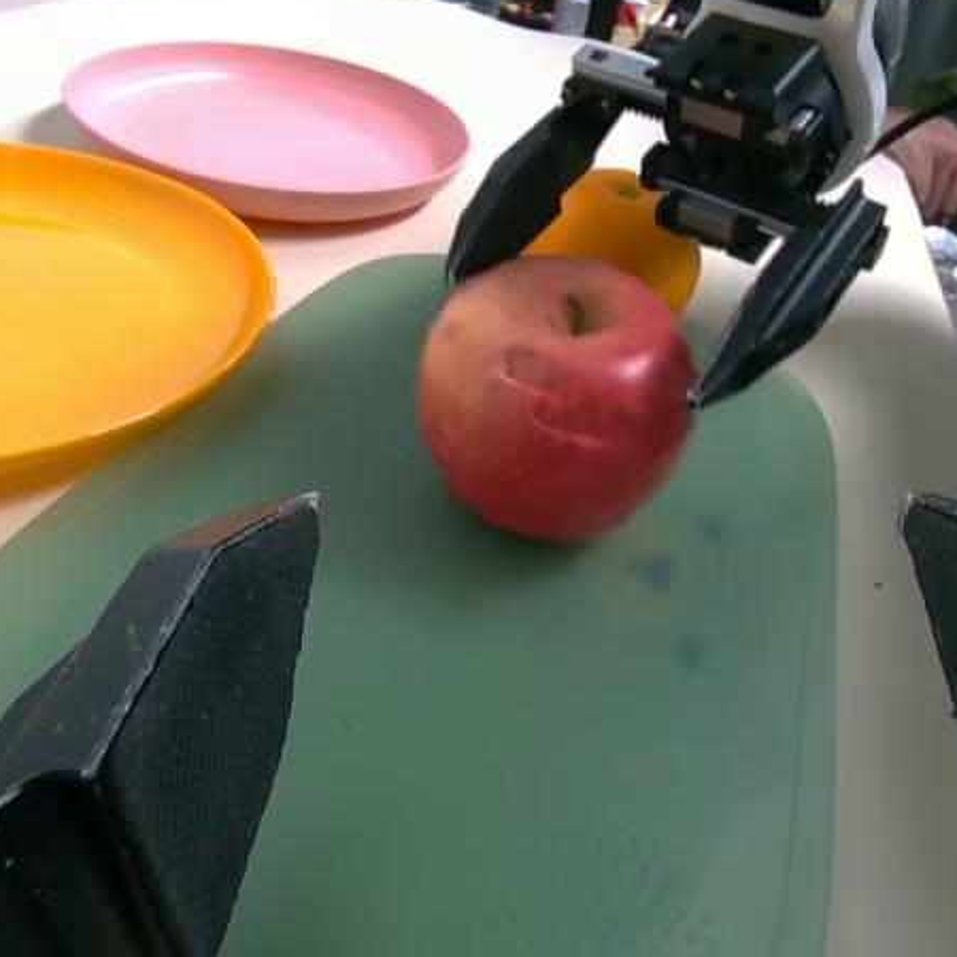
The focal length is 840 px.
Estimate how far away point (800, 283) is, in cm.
20.3
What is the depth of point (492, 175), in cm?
24.3
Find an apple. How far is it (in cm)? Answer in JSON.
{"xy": [556, 360], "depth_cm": 20.5}
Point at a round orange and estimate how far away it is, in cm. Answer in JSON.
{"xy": [607, 224], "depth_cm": 31.1}
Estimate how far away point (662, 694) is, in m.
0.214
